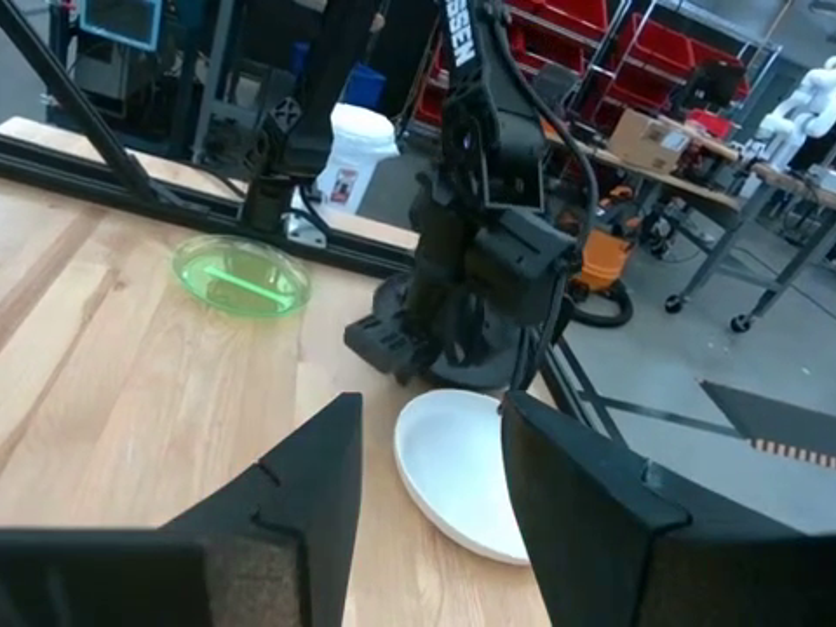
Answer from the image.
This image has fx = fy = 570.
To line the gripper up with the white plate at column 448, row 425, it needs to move 6 centimetres right.
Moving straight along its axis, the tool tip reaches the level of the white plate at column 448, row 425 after 37 centimetres.
